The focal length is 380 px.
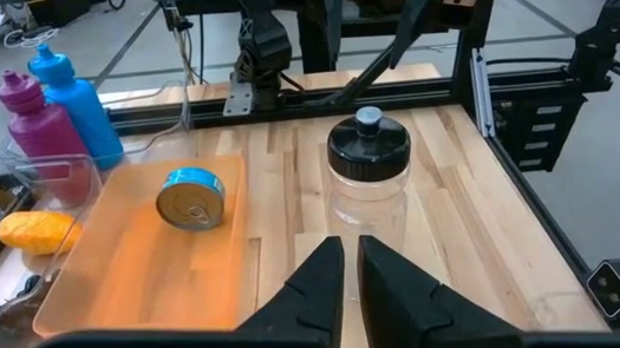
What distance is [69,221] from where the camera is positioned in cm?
50.1

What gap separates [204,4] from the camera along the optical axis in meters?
0.94

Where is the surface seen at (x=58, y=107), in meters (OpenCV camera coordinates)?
(-0.350, -0.092, 0.535)

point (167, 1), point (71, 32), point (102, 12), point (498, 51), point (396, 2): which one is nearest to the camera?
point (396, 2)

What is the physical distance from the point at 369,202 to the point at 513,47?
3056mm

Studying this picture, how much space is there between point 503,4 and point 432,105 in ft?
11.51

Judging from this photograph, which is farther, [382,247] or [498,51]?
[498,51]

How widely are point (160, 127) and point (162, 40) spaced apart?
3208 millimetres

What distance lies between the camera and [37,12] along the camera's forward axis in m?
3.92

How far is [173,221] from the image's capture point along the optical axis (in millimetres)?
508

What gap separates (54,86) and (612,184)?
6.849ft

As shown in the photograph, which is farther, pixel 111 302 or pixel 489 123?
pixel 489 123

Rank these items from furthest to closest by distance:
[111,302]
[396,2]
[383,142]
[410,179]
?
[410,179] > [111,302] > [396,2] > [383,142]

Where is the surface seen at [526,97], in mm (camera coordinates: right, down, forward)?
(403, -143, 706)

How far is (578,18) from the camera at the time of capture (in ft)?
10.29

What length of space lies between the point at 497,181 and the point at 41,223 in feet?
2.04

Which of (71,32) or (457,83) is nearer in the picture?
(457,83)

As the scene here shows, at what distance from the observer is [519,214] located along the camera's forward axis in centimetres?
49.8

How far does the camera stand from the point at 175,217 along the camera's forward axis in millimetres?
506

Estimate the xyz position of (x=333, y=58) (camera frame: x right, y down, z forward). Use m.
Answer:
(0.019, -0.090, 0.302)

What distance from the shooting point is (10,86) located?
0.48 m

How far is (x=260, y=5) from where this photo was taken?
615mm

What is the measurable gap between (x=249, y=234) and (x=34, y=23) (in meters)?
4.73
